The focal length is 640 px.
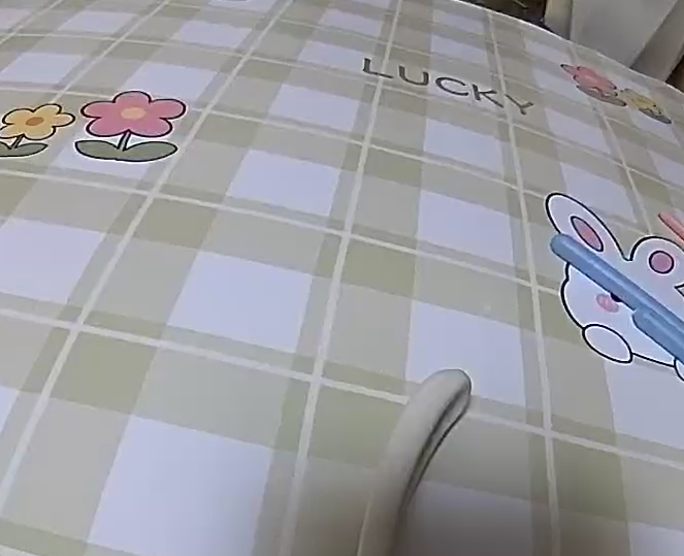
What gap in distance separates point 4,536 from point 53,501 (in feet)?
0.046

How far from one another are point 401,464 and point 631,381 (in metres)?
0.093

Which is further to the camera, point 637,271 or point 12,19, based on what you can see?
point 12,19

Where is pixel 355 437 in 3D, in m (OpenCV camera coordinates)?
(0.003, 0.039, 0.152)

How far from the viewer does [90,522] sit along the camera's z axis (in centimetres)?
12.2

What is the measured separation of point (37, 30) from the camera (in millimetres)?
298

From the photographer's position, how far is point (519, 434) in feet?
0.536

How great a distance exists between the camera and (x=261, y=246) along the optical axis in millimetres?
197

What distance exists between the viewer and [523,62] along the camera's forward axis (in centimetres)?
38.3

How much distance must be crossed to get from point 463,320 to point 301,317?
1.97 inches

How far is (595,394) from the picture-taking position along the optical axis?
7.14 inches

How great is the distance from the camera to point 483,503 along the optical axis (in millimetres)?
145

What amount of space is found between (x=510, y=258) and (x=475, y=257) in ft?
0.047

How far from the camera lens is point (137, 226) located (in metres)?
0.194

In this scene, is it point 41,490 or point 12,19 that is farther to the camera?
point 12,19

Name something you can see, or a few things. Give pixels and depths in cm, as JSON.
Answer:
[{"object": "checked tablecloth", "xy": [72, 370], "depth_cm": 15.0}, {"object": "beige spoon", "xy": [413, 453], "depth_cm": 14.7}]

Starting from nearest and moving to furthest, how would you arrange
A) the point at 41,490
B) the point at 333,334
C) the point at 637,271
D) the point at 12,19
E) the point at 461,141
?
the point at 41,490
the point at 333,334
the point at 637,271
the point at 461,141
the point at 12,19

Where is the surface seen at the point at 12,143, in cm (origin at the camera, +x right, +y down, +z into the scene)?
(-12.4, -5.8, 21.7)
